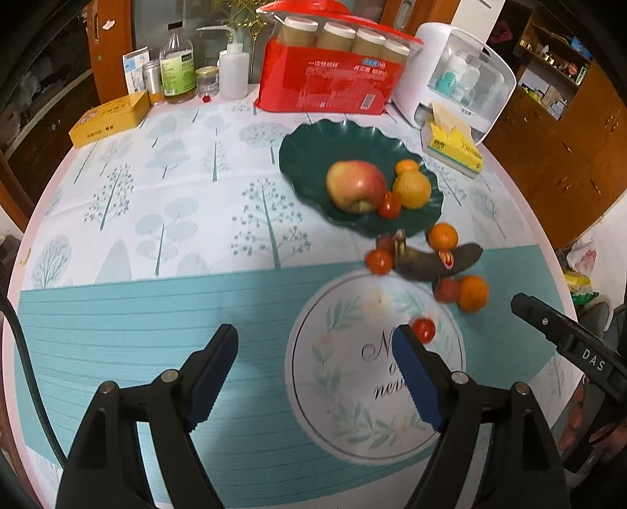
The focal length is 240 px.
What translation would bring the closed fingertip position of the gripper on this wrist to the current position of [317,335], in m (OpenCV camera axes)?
(0.005, 0.029, 0.083)

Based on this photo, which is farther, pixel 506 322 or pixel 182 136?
pixel 182 136

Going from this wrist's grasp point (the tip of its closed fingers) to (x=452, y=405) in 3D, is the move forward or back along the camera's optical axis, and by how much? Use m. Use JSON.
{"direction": "back", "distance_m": 0.071}

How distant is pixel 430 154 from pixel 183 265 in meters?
0.47

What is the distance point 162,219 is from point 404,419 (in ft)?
1.10

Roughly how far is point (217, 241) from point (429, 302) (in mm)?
243

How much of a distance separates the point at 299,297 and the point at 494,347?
265 millimetres

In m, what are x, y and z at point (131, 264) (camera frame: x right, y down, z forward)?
(-0.195, -0.002, 0.206)

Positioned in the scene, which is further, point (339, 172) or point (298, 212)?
point (298, 212)

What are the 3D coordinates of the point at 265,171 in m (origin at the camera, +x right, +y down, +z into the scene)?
(-0.062, -0.124, 0.298)

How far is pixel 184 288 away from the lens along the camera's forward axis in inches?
8.21

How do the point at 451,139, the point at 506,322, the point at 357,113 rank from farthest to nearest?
the point at 357,113 → the point at 451,139 → the point at 506,322

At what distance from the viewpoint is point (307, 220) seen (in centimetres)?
27.2

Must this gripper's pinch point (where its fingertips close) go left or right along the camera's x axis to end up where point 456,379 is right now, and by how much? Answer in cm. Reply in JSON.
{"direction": "right", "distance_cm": 5.1}

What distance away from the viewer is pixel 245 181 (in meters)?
0.28

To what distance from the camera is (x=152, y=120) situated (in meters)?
0.33

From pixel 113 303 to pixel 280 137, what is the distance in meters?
0.33

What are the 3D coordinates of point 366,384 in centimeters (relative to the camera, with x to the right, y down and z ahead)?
(5.0, 10.9, 19.8)

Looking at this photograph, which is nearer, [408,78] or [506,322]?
[506,322]

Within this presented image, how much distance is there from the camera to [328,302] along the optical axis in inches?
9.05

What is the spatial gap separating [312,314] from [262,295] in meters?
0.05

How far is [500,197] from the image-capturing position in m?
0.41

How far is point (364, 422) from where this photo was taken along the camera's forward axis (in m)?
0.18

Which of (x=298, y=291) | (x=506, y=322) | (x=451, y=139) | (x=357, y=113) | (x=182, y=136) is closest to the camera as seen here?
(x=298, y=291)

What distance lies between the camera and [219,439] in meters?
0.15

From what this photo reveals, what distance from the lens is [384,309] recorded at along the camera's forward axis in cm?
23.7

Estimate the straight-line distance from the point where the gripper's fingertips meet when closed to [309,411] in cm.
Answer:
10.2
